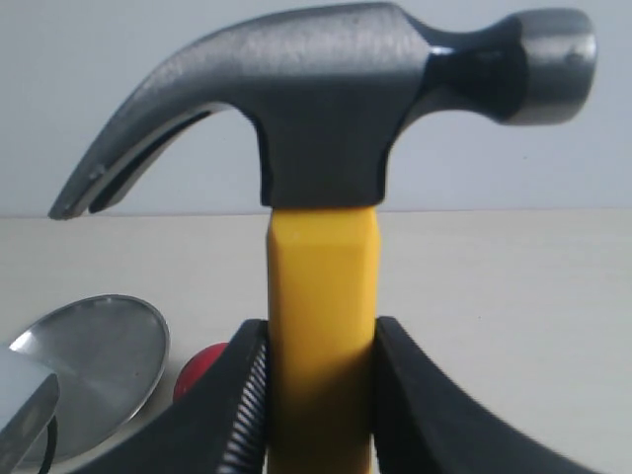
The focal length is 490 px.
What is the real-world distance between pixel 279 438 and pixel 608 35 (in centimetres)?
55.3

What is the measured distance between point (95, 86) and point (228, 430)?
0.668m

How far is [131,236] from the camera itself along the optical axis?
74.7 cm

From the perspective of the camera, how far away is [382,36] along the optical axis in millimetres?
78

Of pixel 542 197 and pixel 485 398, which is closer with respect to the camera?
pixel 485 398

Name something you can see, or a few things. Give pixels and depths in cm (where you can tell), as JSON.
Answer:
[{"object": "red button", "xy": [198, 370]}, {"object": "hammer", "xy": [336, 110], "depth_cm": 8.2}, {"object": "silver plate", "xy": [94, 366], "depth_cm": 55.9}]

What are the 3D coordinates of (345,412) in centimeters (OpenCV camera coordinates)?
(0.6, 3.9, 9.9)

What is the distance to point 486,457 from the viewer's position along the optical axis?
6.5 centimetres

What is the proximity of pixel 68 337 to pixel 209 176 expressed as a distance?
0.901 ft

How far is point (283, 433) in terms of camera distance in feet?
0.330

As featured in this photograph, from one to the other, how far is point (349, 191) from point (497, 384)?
0.445 metres

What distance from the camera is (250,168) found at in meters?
0.684

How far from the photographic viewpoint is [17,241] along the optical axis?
78.4 centimetres

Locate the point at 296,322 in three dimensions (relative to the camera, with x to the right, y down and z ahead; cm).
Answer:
(-0.3, 2.0, 9.3)

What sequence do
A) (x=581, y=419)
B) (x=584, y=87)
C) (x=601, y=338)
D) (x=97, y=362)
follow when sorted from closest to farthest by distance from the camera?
1. (x=584, y=87)
2. (x=581, y=419)
3. (x=601, y=338)
4. (x=97, y=362)

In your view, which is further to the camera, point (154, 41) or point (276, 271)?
point (154, 41)

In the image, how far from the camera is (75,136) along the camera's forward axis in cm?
70.1

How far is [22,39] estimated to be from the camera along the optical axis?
0.617m
